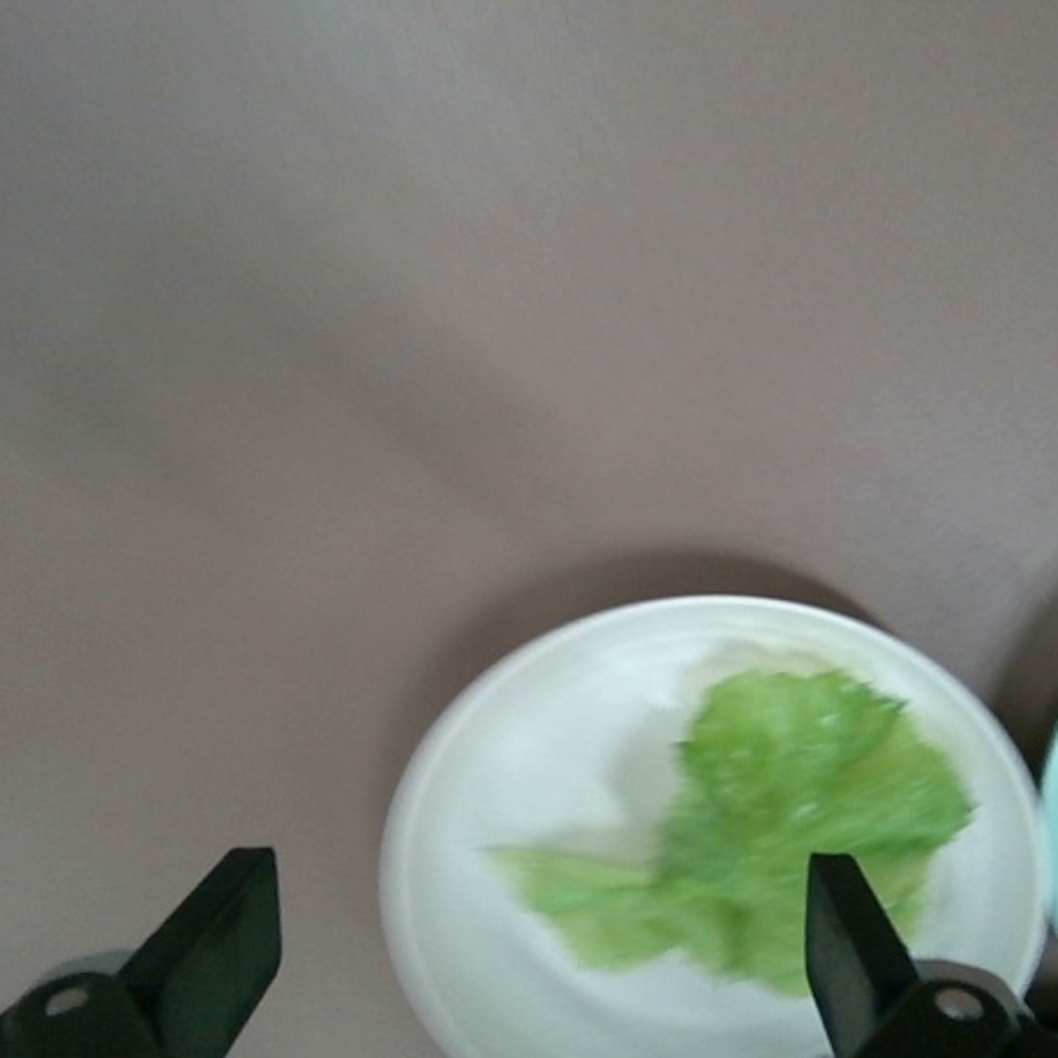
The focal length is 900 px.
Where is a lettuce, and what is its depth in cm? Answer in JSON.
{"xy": [805, 763], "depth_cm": 30.6}
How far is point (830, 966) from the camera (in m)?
0.13
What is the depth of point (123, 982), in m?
0.11
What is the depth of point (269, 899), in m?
0.15
